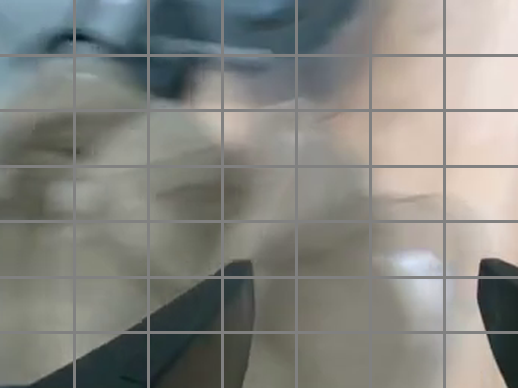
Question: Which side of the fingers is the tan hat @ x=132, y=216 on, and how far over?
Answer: That's 9 cm left.

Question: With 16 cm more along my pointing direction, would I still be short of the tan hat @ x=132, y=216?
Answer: No.

